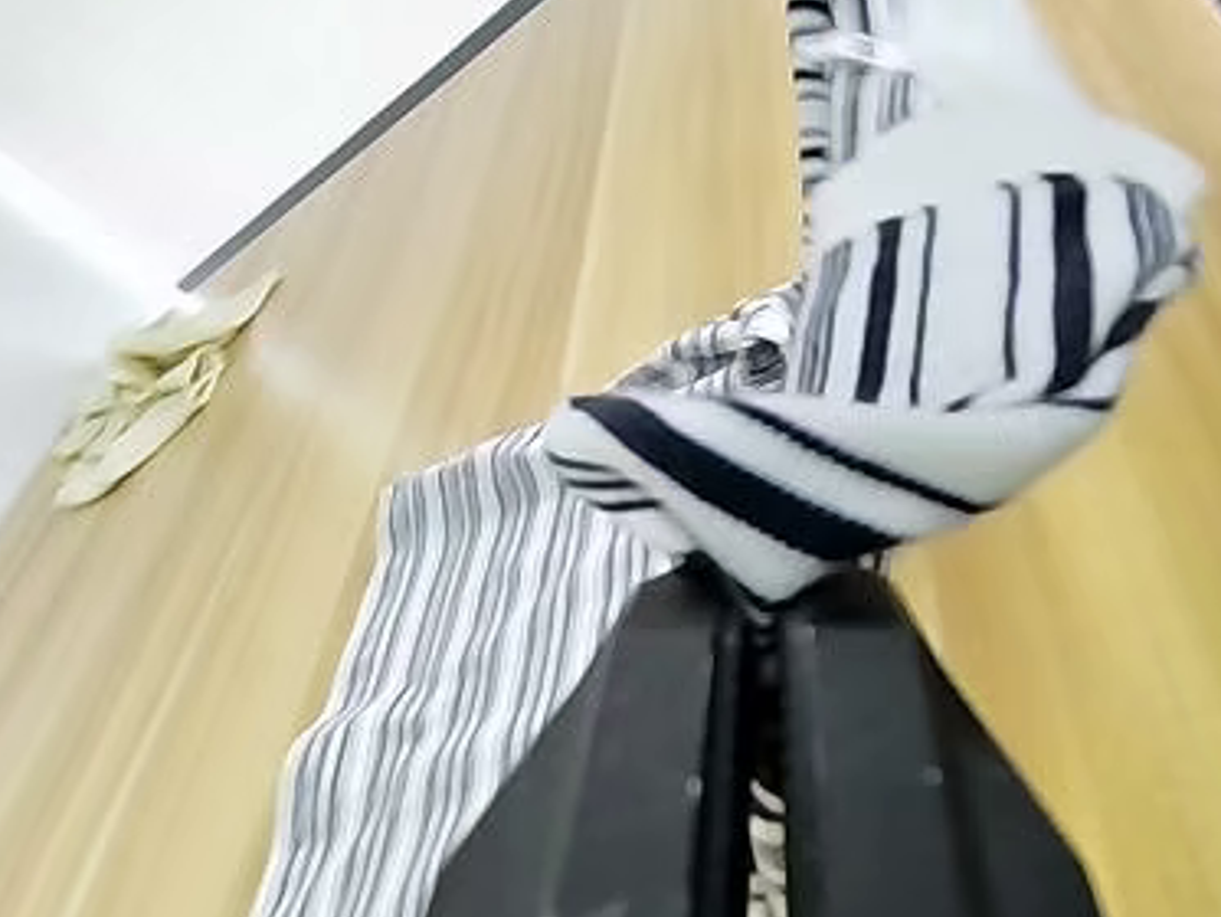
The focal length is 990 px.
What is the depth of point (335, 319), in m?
0.68
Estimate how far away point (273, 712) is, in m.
0.42
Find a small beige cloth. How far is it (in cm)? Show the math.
Location: (162, 368)
Endpoints: (63, 470), (241, 292)
Apparent size = sqrt((241 - 63)**2 + (470 - 292)**2) = 252 px
True size ~ 21.3 cm
Distance from the camera = focal length * true size / apparent size = 990 * 21.3 / 252 = 83.7 cm
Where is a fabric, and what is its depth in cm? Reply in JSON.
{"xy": [970, 342], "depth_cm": 8.4}
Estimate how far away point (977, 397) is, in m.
0.08
